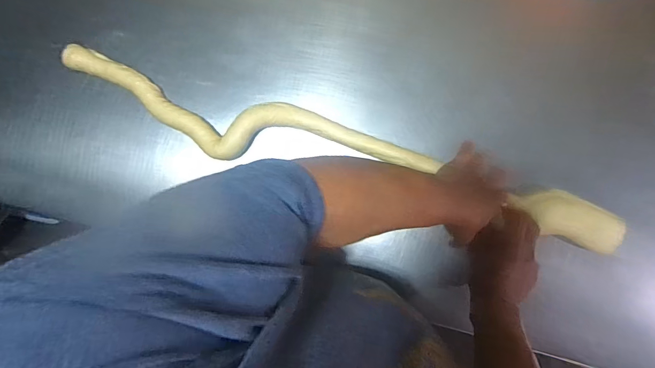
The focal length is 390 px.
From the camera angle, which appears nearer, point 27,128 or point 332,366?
point 332,366

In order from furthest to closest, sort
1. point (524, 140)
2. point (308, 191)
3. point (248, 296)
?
point (524, 140)
point (308, 191)
point (248, 296)

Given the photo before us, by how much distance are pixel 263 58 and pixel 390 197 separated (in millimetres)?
341

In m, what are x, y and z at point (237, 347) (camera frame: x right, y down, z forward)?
(-0.042, 0.077, 0.182)

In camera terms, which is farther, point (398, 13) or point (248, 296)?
point (398, 13)

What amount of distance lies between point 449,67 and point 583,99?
0.21 metres

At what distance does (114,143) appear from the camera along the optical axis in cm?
60.9

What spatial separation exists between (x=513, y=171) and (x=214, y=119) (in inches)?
18.12

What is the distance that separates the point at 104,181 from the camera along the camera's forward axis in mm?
610

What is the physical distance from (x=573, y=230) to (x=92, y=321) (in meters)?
0.61

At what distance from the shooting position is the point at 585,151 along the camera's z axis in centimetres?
58.9

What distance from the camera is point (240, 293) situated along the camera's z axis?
20.5 centimetres

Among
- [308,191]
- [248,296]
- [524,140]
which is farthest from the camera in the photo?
[524,140]

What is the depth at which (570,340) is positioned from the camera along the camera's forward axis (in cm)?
62.7

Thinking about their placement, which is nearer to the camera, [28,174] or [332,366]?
[332,366]

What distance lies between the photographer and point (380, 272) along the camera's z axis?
59.2 cm

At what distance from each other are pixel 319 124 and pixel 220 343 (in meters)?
0.43

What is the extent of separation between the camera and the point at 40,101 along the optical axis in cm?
62.2

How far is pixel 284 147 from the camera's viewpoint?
0.64 m

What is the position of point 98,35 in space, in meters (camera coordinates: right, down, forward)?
(-0.366, -0.238, 0.617)

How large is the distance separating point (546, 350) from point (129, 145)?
747 millimetres

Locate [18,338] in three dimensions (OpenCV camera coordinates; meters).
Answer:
(-0.101, 0.051, 0.127)

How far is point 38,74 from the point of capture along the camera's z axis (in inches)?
24.64
